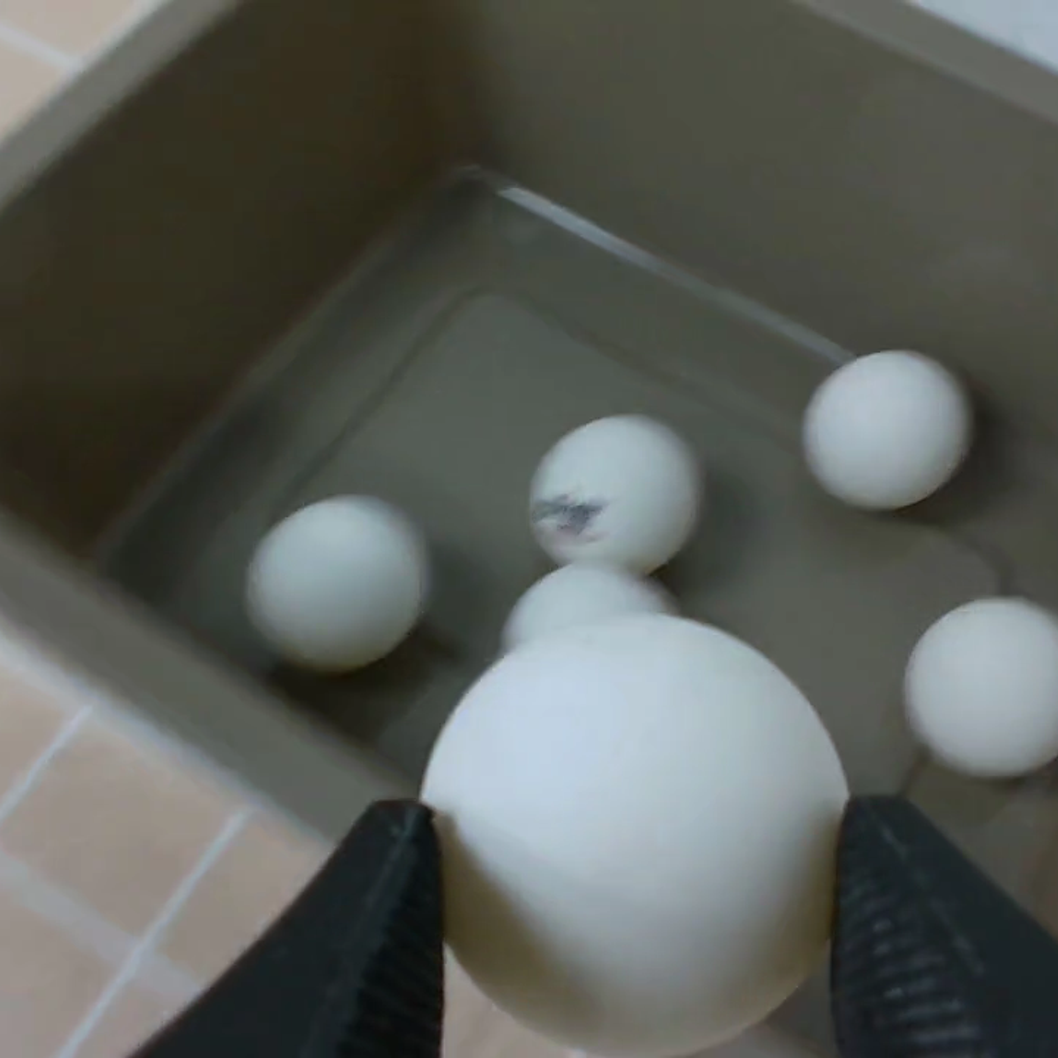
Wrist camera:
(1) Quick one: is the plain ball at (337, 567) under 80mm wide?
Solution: yes
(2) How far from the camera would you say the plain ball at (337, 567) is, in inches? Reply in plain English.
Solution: The distance from the camera to the plain ball at (337, 567) is 11.7in.
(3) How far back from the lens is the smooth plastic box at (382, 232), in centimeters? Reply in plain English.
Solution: The distance from the camera to the smooth plastic box at (382, 232) is 39.3cm.
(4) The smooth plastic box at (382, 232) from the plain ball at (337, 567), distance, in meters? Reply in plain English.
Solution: The straight-line distance between the smooth plastic box at (382, 232) and the plain ball at (337, 567) is 0.136m.
